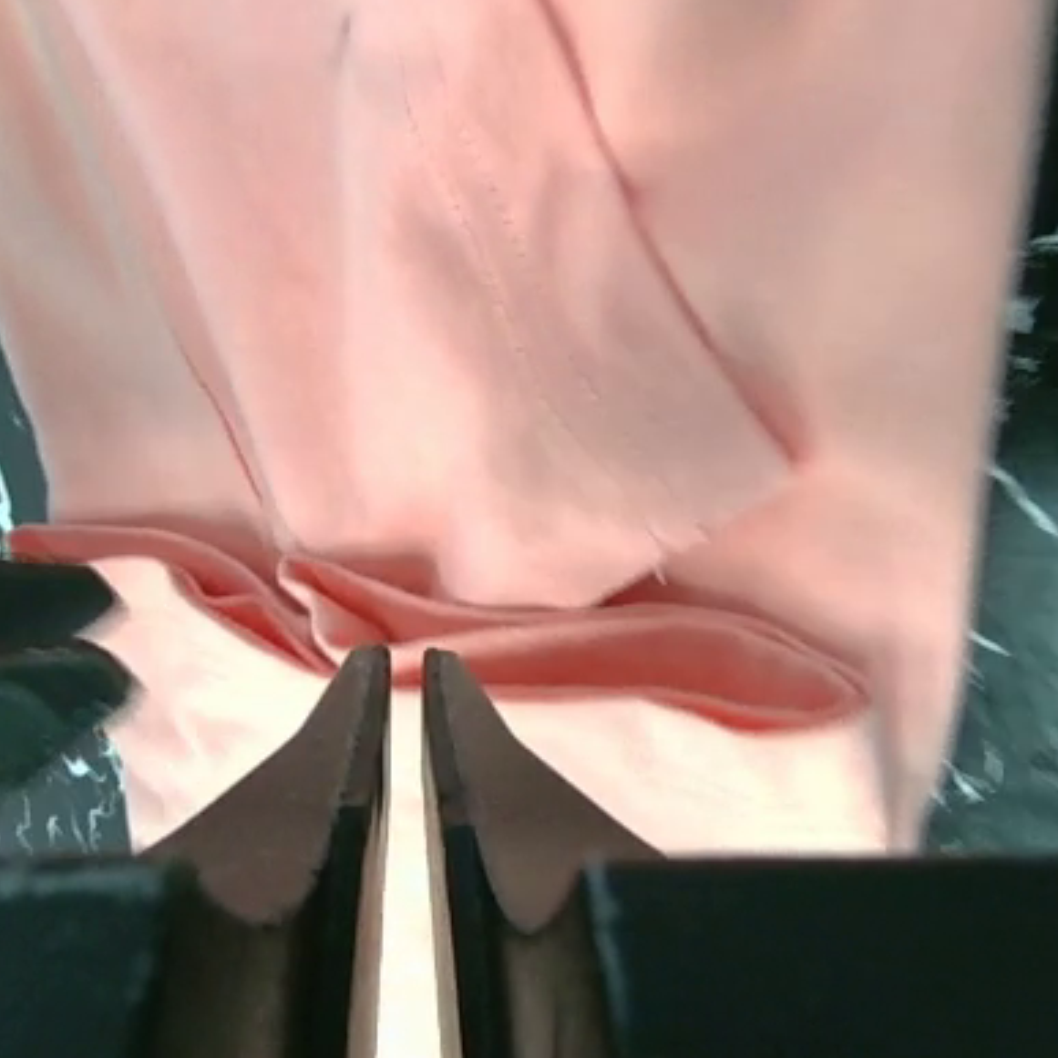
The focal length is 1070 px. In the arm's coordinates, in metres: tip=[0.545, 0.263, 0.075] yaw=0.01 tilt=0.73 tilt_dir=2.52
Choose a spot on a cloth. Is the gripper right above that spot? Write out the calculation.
Cloth: at (498, 252)
Spot straight below the gripper: (554, 551)
Gap right in the image ~ -0.015 m
Gap up in the image ~ 0.047 m
Image right, in the arm's axes = (cos(yaw), sin(yaw)) = (cos(0.01), sin(0.01)) = (1.000, 0.010)
Image up, in the arm's axes = (-sin(yaw), cos(yaw)) = (-0.010, 1.000)
Move = gap right * image right + gap up * image up = -0.015 * (1.000, 0.010) + 0.047 * (-0.010, 1.000) = (-0.015, 0.047) m
Target = tip + move = (0.545, 0.263) + (-0.015, 0.047) = (0.530, 0.310) m
Length of the move = sqrt((-0.015)**2 + 0.047**2) = 0.049 m
Lined up (within 0.02 m)? 0.049 >= 0.02, so no
